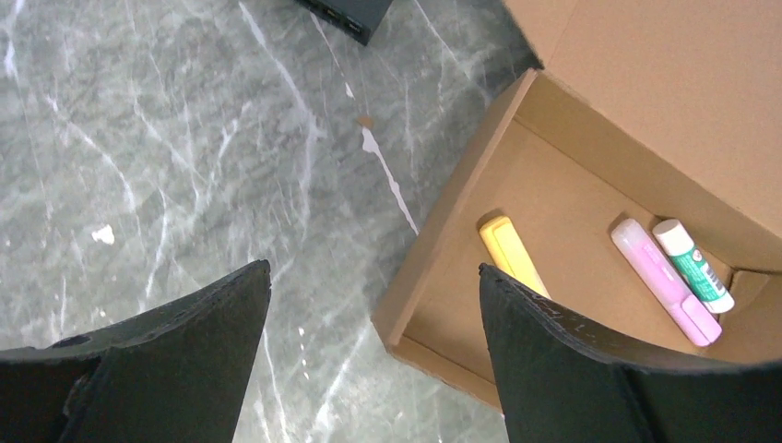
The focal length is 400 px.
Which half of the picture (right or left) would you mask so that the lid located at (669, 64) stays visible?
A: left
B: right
A

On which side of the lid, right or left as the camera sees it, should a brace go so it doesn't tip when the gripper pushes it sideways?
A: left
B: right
B

